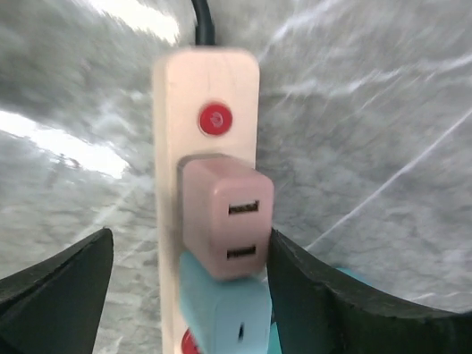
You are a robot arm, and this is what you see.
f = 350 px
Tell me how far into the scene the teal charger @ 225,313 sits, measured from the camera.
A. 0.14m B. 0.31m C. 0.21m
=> A.
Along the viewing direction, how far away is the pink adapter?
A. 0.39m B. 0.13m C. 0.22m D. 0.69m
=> B.
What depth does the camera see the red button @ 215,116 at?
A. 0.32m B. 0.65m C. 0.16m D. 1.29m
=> C.
